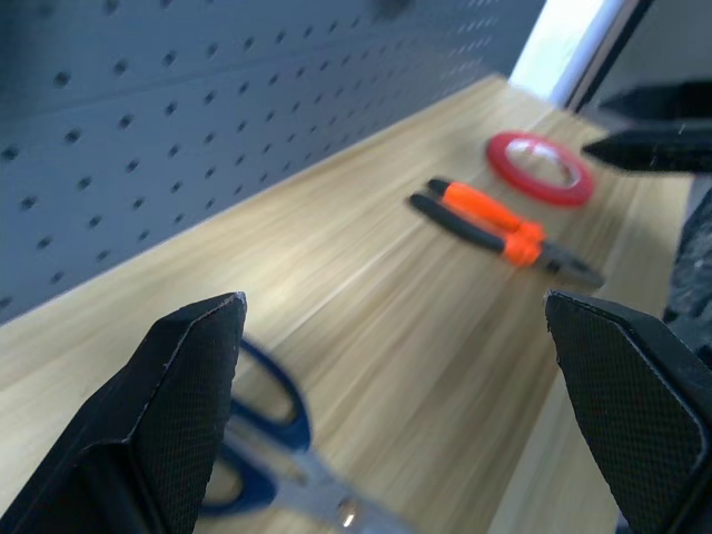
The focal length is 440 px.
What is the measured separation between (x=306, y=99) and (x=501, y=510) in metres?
0.268

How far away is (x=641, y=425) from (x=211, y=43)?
0.231m

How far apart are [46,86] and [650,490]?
21.9cm

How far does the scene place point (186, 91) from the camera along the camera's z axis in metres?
0.220

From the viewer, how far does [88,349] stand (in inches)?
8.40

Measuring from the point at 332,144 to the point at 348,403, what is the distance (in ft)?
0.724

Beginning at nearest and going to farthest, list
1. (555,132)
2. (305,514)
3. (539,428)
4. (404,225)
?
(305,514) → (539,428) → (404,225) → (555,132)

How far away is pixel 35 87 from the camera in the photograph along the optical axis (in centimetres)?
16.5

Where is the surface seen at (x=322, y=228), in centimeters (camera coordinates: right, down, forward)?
(-2.2, -2.8, 31.1)

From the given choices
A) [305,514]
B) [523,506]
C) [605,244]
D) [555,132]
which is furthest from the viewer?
[555,132]

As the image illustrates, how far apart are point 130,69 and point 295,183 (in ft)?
0.526

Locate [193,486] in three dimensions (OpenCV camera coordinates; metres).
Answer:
(-0.026, 0.036, 0.072)

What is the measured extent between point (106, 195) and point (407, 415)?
0.619ft

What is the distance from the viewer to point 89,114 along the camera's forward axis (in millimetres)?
188

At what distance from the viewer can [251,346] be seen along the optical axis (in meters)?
0.233

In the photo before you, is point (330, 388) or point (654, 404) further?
point (330, 388)

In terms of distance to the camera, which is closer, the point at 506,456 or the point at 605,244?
the point at 506,456

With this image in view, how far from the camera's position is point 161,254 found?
265mm

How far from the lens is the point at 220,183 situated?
0.281 m

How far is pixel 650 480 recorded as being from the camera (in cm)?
6.5

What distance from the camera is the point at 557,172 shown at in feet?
1.524

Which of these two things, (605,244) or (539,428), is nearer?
(539,428)

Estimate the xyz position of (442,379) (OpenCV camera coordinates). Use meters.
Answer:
(0.050, 0.062, 0.244)
